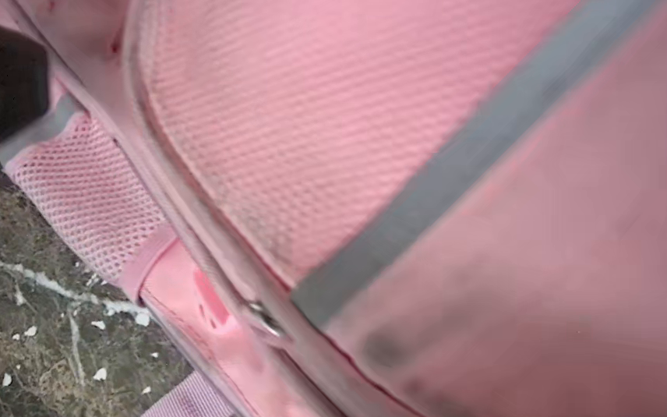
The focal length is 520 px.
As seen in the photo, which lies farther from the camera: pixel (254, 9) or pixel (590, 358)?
Pixel (254, 9).
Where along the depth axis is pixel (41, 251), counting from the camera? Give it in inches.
10.4 in.
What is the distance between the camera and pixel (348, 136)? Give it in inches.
4.2 in.
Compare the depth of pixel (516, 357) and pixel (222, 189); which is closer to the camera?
Pixel (516, 357).
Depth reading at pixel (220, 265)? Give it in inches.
4.6 in.
